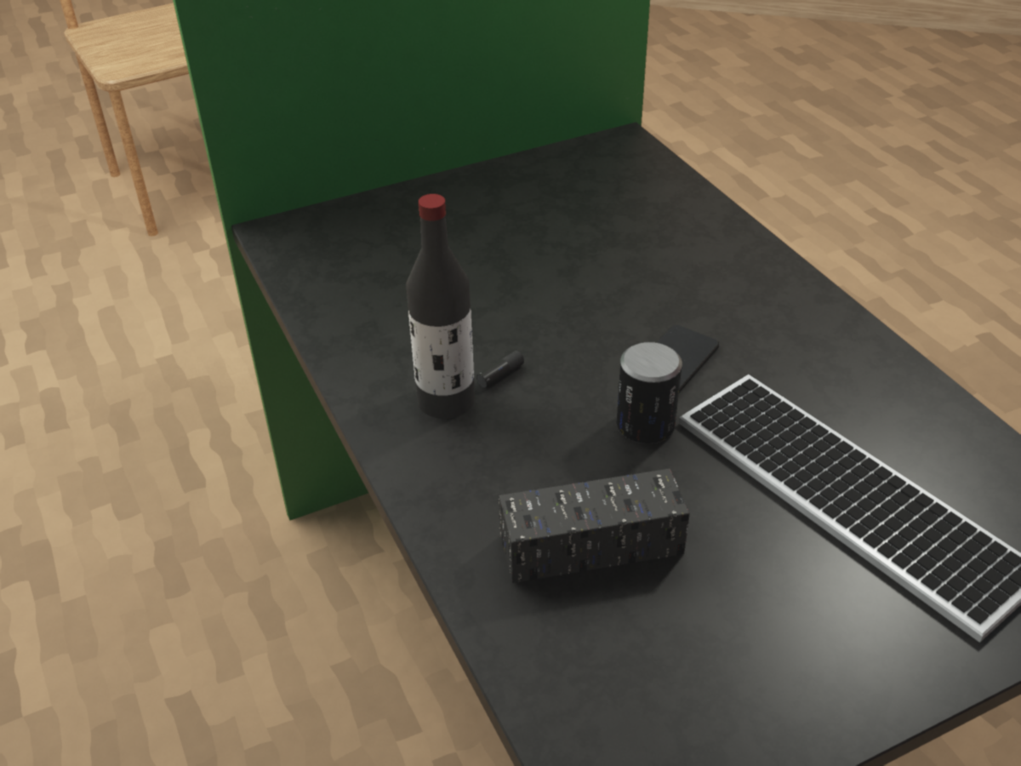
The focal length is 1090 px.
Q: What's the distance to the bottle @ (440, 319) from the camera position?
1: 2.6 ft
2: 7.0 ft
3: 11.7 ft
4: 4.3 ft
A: 4
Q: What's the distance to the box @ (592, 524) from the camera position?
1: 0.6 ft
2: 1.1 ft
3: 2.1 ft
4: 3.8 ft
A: 4
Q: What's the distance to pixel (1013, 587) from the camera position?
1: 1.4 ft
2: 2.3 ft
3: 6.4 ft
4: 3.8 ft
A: 4
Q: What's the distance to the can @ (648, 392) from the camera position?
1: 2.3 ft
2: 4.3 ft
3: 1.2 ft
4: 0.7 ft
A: 2
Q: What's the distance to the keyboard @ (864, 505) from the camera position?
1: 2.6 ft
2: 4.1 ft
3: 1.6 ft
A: 2
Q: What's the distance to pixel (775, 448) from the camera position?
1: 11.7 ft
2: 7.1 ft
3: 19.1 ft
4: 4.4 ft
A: 4
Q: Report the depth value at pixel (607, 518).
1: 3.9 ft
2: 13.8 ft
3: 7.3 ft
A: 1
